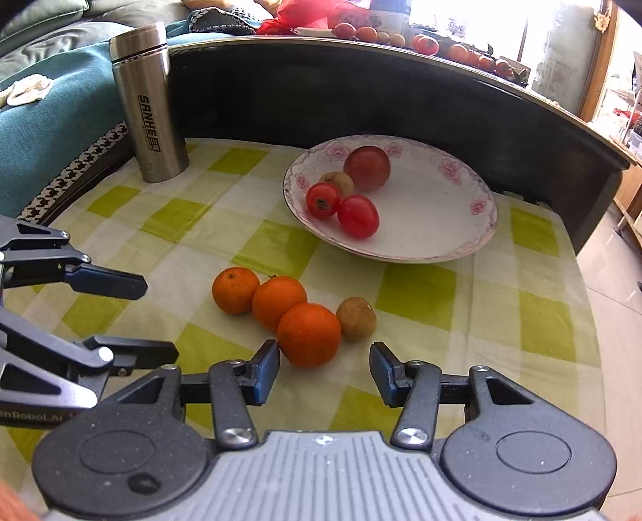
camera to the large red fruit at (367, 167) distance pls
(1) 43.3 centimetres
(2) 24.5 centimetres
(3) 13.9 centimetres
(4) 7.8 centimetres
(2)

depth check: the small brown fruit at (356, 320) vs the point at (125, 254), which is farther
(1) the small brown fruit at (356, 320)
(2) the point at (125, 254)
(2)

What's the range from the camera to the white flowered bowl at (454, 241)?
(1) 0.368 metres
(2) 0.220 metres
(2)

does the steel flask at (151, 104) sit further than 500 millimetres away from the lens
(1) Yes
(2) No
(2)

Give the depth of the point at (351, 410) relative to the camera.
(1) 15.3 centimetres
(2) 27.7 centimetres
(1)

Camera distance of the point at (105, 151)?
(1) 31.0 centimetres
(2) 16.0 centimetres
(1)

